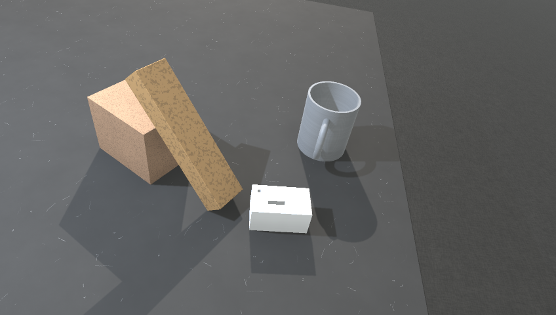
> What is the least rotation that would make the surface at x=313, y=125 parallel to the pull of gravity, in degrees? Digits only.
0
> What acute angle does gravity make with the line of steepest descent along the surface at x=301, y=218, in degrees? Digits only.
0
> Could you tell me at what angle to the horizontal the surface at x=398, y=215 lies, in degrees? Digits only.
0
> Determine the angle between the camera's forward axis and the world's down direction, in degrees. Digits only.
47
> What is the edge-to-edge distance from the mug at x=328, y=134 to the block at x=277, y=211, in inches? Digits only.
2.3
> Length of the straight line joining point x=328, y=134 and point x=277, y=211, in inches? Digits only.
5.9
